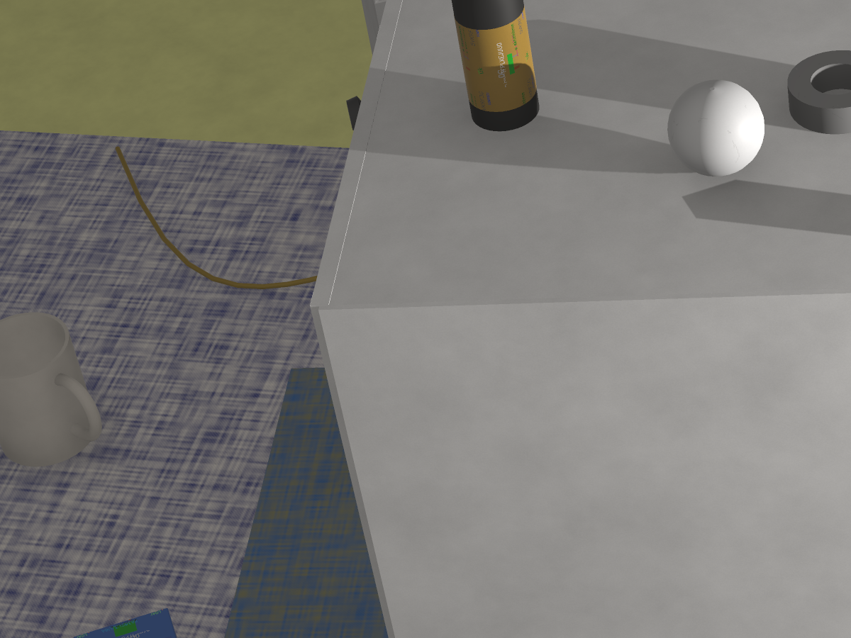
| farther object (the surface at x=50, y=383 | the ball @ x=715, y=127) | The surface at x=50, y=383 |
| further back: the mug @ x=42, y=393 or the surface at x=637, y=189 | The mug @ x=42, y=393 |
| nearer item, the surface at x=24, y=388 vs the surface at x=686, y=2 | The surface at x=686, y=2 |
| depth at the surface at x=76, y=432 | 6.9 feet |
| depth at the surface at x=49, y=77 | 12.5 feet |
